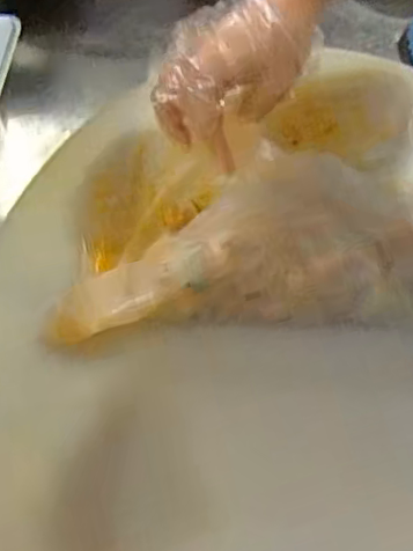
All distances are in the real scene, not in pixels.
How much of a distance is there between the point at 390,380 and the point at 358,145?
0.180m

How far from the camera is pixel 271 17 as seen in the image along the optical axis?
1.382 feet

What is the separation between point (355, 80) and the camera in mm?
571

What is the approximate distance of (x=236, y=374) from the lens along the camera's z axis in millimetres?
513

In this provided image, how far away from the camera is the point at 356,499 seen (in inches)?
19.43

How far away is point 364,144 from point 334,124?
30 mm

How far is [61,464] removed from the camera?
0.491 m

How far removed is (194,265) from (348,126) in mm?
184

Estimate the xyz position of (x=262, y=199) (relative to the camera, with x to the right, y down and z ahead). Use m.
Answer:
(0.040, -0.055, 0.505)

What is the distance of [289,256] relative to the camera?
463mm

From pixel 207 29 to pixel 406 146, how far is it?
20.5cm

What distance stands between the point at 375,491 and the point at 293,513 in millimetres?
56

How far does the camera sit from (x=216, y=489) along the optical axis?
0.497 m

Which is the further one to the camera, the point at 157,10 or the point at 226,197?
the point at 157,10

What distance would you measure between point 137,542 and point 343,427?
0.487ft

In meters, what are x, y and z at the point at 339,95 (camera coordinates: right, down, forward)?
(0.111, -0.149, 0.565)

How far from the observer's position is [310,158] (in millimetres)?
543

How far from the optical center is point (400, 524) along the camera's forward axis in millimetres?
485

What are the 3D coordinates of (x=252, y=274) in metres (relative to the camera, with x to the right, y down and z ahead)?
(0.031, -0.002, 0.469)
